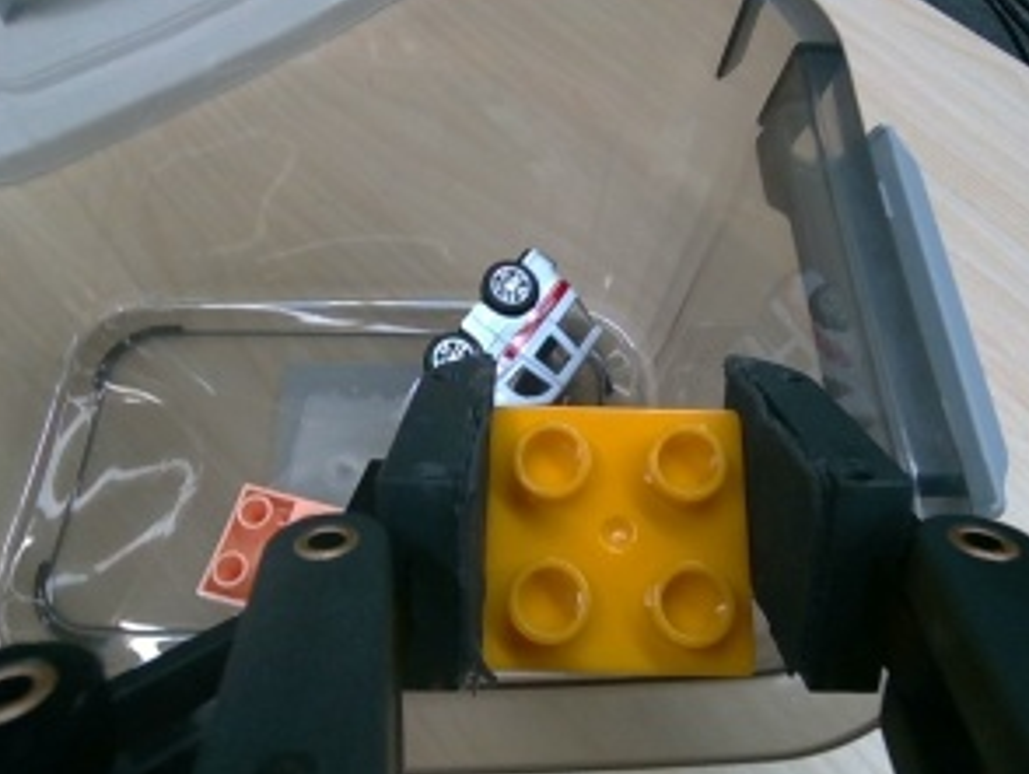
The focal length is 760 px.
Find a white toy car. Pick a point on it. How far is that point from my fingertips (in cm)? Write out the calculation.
Where the fingertips would meet: pixel (604, 412), depth ≈ 11.2 cm
White toy car: pixel (526, 323), depth ≈ 21.8 cm
Ahead = object depth - fingertip depth = 21.8 - 11.2 = 10.6 cm
Right of the fingertips ≈ -1.4 cm
Down from the fingertips ≈ -1.9 cm
Straight-line distance = √(ahead² + right² + down²) = √(10.6² + (-1.4)² + (-1.9)²) = 10.9 cm
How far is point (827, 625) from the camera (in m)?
0.074
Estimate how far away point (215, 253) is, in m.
0.278
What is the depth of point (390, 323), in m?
0.266
